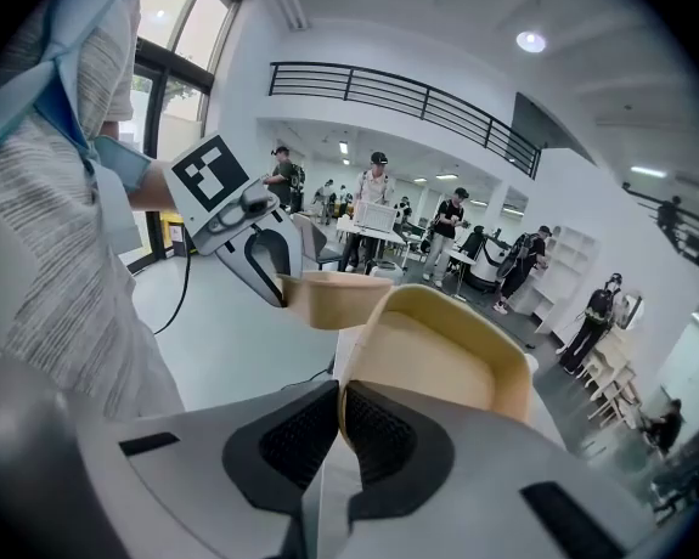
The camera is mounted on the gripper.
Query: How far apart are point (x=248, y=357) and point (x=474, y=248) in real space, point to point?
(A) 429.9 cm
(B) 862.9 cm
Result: A
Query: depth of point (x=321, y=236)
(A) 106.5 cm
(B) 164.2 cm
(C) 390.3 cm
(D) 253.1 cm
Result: B
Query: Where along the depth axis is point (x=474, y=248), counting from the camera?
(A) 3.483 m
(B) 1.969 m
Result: A
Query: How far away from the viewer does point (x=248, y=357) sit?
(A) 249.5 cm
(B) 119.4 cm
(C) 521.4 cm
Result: B
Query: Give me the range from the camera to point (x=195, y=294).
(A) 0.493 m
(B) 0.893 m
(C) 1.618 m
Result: C
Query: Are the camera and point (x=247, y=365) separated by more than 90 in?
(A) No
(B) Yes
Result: A
